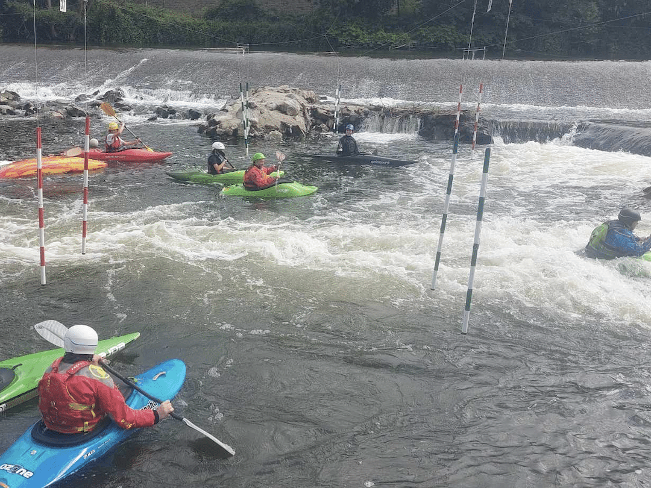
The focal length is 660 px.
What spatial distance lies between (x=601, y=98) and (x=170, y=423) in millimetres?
19627

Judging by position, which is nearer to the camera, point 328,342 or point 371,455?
point 371,455

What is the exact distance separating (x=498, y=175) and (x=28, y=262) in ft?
30.9

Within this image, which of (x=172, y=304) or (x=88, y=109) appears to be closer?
(x=172, y=304)

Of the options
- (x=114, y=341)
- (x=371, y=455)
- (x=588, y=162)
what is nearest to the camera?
(x=371, y=455)

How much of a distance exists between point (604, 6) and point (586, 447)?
108 ft

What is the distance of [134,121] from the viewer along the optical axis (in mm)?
19144

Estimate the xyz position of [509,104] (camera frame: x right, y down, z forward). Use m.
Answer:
(5.69, -4.33, 20.81)

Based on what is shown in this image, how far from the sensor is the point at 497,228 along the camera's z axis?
31.0 ft

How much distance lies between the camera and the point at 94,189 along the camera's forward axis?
11375 mm

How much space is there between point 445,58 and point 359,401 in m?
25.0

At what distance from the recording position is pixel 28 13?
34.1 meters

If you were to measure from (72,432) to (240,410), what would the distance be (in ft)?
4.32

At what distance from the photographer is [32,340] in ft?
18.8

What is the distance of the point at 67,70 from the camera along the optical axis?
2487 cm

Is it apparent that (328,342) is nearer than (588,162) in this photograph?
Yes

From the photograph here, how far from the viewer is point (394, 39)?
32.1 meters

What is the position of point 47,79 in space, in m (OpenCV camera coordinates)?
(-10.42, -6.19, 24.25)

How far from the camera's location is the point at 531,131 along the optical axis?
17.3 m

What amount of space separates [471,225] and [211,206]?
4036mm

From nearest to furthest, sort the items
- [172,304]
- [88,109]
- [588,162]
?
[172,304]
[588,162]
[88,109]

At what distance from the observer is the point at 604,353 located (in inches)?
227

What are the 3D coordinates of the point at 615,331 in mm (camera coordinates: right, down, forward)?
(2646, 802, 6184)
